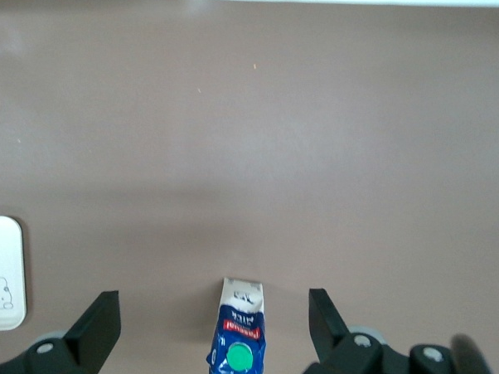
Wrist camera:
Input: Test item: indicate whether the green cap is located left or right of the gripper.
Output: right
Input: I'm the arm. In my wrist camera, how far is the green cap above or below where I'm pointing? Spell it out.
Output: twenty-one centimetres down
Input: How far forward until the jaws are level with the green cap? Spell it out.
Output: twenty-four centimetres
